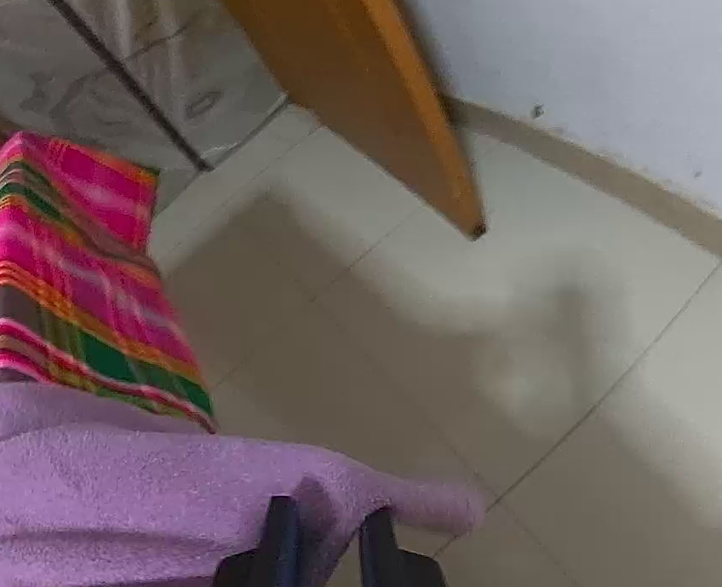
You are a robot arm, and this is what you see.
I want to know how far the point at x=127, y=189 is from the camera. Reply in plain English. -> From where the picture was taken, the point at x=127, y=189 is about 0.61 m away.
Tell me how far into the scene the point at x=135, y=536 sits, measured from the camera. Reply in plain English. -> The camera depth at the point at x=135, y=536 is 0.10 m.
For this image, determine the depth of the point at x=2, y=314. Reply in plain English. -> The image puts the point at x=2, y=314 at a depth of 0.20 m.
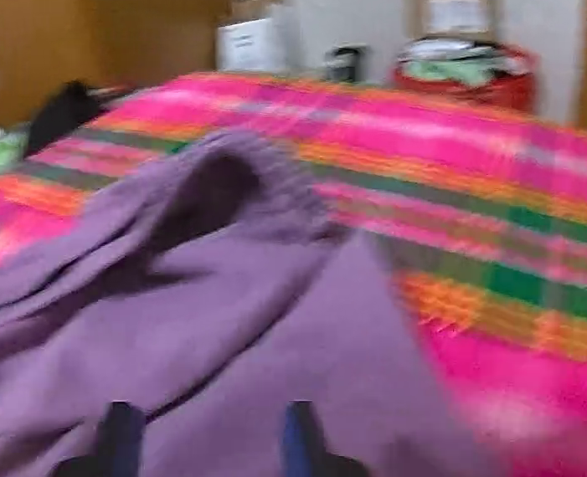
I want to know how far the point at x=79, y=468 is from the camera. Reply in plain English. -> From where the picture was taken, the point at x=79, y=468 is about 0.08 m away.
Tell me how far into the scene the point at x=270, y=159 sits, measured from the camera. Reply in plain English. -> The camera depth at the point at x=270, y=159 is 0.24 m.
For this image, determine the depth of the point at x=507, y=17. Reply in plain English. -> The image puts the point at x=507, y=17 at a depth of 1.07 m.
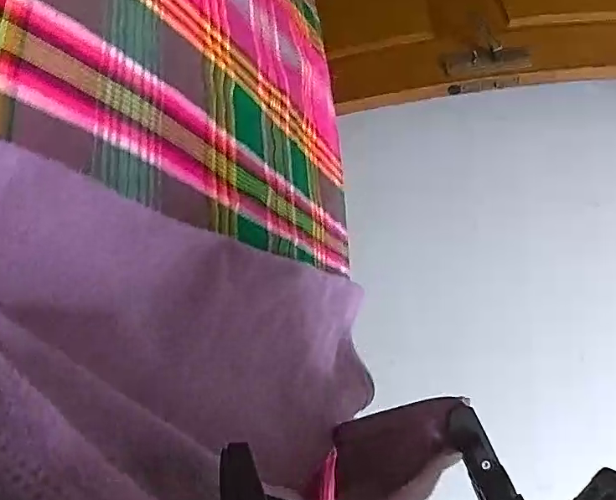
I want to know how far the point at x=478, y=53 is from the camera. Reply in plain English. -> From where the picture was taken, the point at x=478, y=53 is about 0.95 m away.
Tell me how far into the scene the point at x=489, y=79 sits, measured from the camera. Reply in plain English. -> The camera depth at the point at x=489, y=79 is 0.94 m.
For this image, determine the depth of the point at x=605, y=339. Reply in plain English. -> The image puts the point at x=605, y=339 at a depth of 1.00 m.
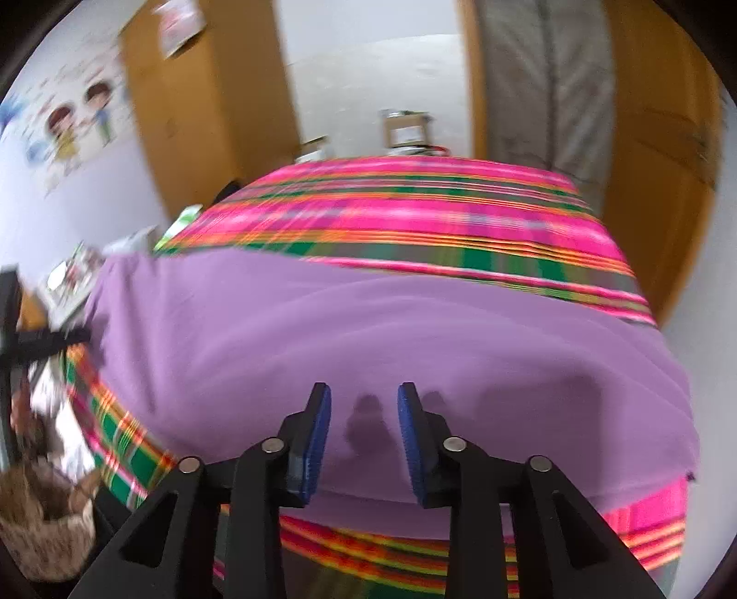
I want to know how far the point at x=546, y=442 is from the camera. Reply in plain English. -> From where the picture was taken, the point at x=546, y=442 is about 0.11 m away.
Tell me how far into the scene the point at x=173, y=160 sits, measured from the camera. Reply in plain English. -> The camera depth at the point at x=173, y=160 is 1.09 m.
For this image, determine the depth of the point at x=424, y=491. Reply in plain English. -> The image puts the point at x=424, y=491 at a depth of 0.06 m.
